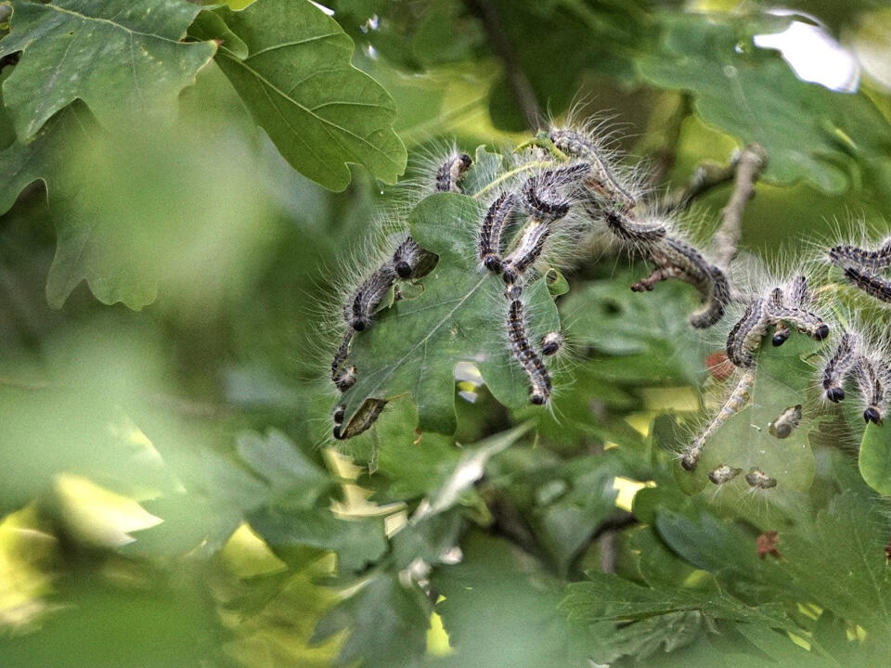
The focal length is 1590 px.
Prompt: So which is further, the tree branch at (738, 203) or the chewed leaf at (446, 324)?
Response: tree branch

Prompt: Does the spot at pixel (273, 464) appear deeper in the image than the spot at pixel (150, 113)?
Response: Yes

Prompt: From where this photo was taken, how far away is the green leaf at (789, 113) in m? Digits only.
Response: 0.357

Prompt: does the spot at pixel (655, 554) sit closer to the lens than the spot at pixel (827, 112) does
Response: Yes

